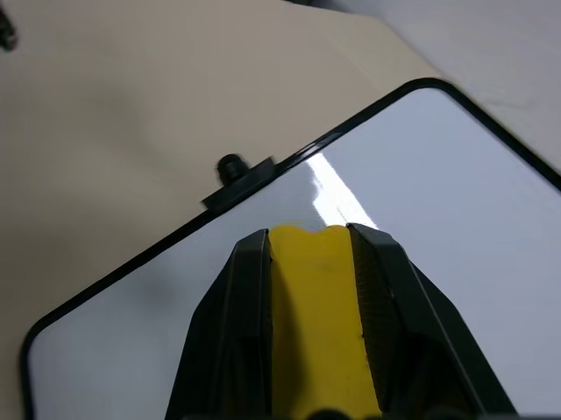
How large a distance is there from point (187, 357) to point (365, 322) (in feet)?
0.142

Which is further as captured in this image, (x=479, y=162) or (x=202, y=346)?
(x=479, y=162)

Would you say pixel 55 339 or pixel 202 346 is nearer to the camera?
pixel 202 346

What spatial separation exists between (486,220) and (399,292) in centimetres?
6.1

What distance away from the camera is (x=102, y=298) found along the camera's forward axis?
0.438 ft

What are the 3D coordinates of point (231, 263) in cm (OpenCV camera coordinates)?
(-1.1, 1.3, 8.4)

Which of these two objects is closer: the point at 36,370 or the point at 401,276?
the point at 401,276

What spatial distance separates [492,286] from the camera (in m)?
0.103

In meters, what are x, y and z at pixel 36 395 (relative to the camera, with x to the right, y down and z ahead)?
(-0.089, 0.069, 0.128)

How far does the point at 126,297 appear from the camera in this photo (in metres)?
0.131

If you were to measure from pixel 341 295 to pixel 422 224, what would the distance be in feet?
0.144

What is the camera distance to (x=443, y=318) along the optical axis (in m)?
0.065

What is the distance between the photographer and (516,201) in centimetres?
11.0

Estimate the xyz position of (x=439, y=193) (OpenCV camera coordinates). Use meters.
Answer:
(0.056, -0.005, 0.117)

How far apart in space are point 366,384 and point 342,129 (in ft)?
0.302

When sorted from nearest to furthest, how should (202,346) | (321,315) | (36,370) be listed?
(202,346)
(321,315)
(36,370)

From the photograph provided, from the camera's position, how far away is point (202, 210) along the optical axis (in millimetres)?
157

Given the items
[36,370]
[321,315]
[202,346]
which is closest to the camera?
[202,346]

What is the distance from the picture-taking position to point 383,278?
7.3cm

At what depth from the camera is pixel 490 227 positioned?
10.9 cm

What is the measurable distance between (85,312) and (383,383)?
0.376ft

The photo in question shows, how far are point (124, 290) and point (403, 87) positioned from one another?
0.449ft

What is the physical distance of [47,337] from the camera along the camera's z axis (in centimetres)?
13.4
